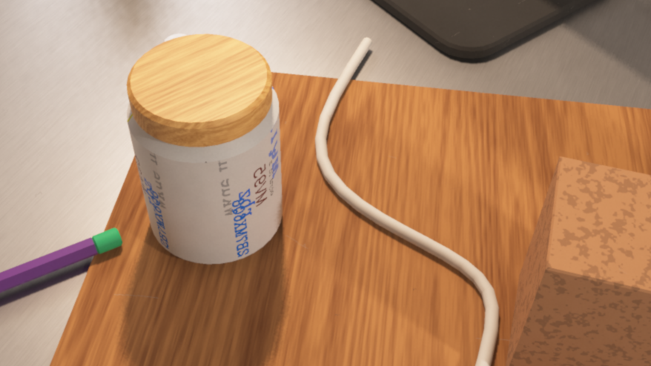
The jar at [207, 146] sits 35.2 centimetres from the camera.
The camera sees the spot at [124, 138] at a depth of 48.2 centimetres.
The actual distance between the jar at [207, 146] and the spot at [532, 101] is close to 24.3 centimetres.
